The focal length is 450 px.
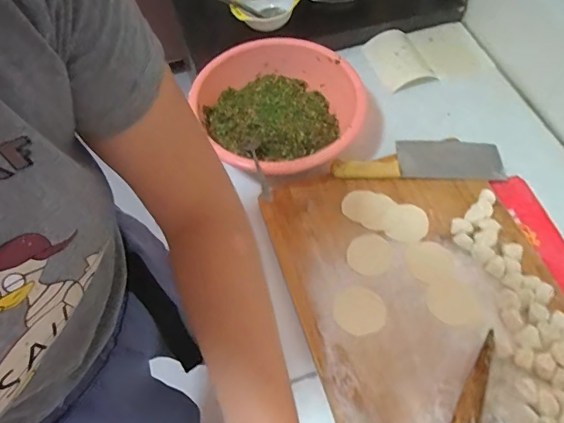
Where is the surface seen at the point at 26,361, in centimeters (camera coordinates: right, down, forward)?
(-16.5, 9.8, 28.9)

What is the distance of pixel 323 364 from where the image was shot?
23.71 inches

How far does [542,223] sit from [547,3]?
1.208 ft

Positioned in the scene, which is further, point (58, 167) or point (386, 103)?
point (386, 103)

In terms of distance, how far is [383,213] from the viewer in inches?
27.54

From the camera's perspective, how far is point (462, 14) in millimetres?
938

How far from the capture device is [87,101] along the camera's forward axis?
265mm

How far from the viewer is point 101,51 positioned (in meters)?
0.248

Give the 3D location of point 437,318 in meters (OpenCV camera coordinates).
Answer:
(0.218, 0.150, 0.622)

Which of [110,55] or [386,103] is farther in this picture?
[386,103]

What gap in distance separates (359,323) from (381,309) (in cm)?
3.8

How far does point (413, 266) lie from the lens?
2.163 feet

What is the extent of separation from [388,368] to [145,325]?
1.055 ft

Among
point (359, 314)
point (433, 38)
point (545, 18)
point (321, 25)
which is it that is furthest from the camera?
point (433, 38)

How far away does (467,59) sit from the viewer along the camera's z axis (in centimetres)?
91.3

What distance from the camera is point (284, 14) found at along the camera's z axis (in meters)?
0.898

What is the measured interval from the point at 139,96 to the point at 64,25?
0.062m

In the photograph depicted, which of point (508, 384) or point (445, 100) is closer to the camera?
point (508, 384)

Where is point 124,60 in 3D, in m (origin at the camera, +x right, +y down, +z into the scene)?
(-0.093, -0.089, 0.262)

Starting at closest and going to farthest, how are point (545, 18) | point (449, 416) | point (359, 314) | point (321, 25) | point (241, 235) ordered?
point (241, 235)
point (449, 416)
point (359, 314)
point (545, 18)
point (321, 25)

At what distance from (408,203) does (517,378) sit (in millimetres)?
287

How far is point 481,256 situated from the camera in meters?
0.656

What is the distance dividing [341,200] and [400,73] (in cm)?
33.8
